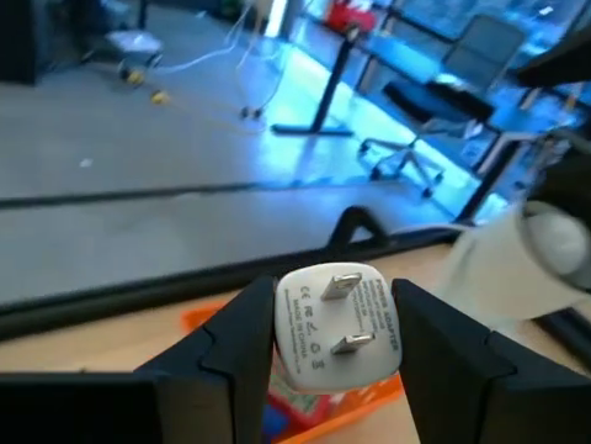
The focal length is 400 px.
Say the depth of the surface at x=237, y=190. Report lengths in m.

2.15

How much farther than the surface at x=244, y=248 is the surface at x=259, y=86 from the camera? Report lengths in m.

1.70

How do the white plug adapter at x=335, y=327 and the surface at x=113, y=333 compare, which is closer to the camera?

white plug adapter at x=335, y=327

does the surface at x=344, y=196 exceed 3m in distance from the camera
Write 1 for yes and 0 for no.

0

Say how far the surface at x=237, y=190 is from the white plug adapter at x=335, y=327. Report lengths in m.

2.09

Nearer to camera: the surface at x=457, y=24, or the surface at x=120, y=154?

surface at x=120, y=154

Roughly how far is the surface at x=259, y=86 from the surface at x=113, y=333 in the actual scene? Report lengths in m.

3.43

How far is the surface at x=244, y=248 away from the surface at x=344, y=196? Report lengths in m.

0.91

